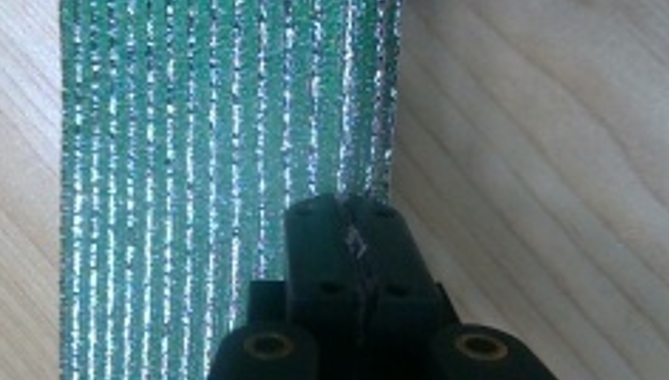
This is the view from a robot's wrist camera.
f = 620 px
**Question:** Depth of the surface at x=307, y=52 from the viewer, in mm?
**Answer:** about 117 mm

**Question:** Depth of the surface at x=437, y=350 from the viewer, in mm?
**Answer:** about 73 mm

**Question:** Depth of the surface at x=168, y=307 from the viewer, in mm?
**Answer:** about 139 mm

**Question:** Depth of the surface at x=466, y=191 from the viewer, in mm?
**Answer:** about 148 mm

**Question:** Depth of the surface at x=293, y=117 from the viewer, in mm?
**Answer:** about 120 mm

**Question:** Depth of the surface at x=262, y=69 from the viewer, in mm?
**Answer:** about 121 mm

